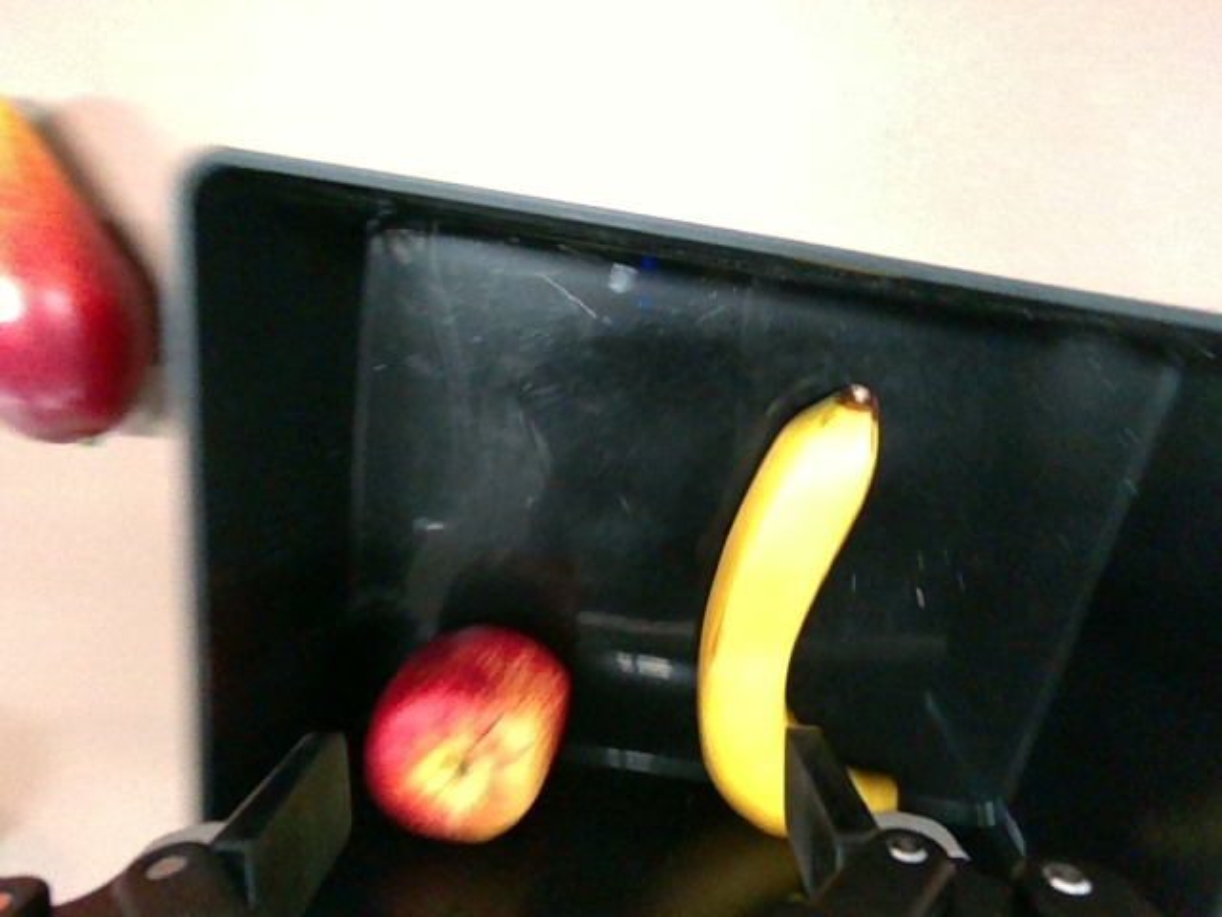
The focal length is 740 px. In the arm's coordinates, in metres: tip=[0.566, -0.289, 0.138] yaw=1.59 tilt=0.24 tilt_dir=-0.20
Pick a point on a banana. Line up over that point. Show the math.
Banana: at (783, 595)
Going straight down, the gripper lands at: (609, 507)
Error right in the picture ≈ 0.067 m
Error up in the picture ≈ -0.022 m
Picture right, in the arm's axes = (cos(yaw), sin(yaw)) = (cos(1.59), sin(1.59)) = (-0.019, 1.000)
Picture up, in the arm's axes = (-sin(yaw), cos(yaw)) = (-1.000, -0.019)
Move = error right × picture right + error up × picture up = 0.067 × (-0.019, 1.000) + (-0.022) × (-1.000, -0.019) = (0.021, 0.067) m
New position = tip + move = (0.566, -0.289) + (0.021, 0.067) = (0.587, -0.222) m
Distance to move = √(0.021² + 0.067²) = 0.070 m
Already lined up (within 0.02 m)? 0.070 ≥ 0.02, so no
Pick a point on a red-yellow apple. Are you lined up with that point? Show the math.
Red-yellow apple: at (468, 730)
Going straight down, the gripper lands at: (609, 507)
Error right in the picture ≈ -0.047 m
Error up in the picture ≈ -0.058 m
Picture right, in the arm's axes = (cos(yaw), sin(yaw)) = (cos(1.59), sin(1.59)) = (-0.019, 1.000)
Picture up, in the arm's axes = (-sin(yaw), cos(yaw)) = (-1.000, -0.019)
Move = error right × picture right + error up × picture up = -0.047 × (-0.019, 1.000) + (-0.058) × (-1.000, -0.019) = (0.059, -0.046) m
New position = tip + move = (0.566, -0.289) + (0.059, -0.046) = (0.625, -0.335) m
Distance to move = √(0.059² + (-0.046)²) = 0.075 m
Lined up (within 0.02 m)? 0.075 ≥ 0.02, so no
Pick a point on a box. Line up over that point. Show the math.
Box: at (270, 480)
Going straight down, the gripper lands at: (609, 507)
Error right in the picture ≈ -0.102 m
Error up in the picture ≈ 0.036 m
Picture right, in the arm's axes = (cos(yaw), sin(yaw)) = (cos(1.59), sin(1.59)) = (-0.019, 1.000)
Picture up, in the arm's axes = (-sin(yaw), cos(yaw)) = (-1.000, -0.019)
Move = error right × picture right + error up × picture up = -0.102 × (-0.019, 1.000) + 0.036 × (-1.000, -0.019) = (-0.034, -0.103) m
New position = tip + move = (0.566, -0.289) + (-0.034, -0.103) = (0.532, -0.392) m
Distance to move = √((-0.034)² + (-0.103)²) = 0.108 m
Already lined up (within 0.02 m)? 0.108 ≥ 0.02, so no
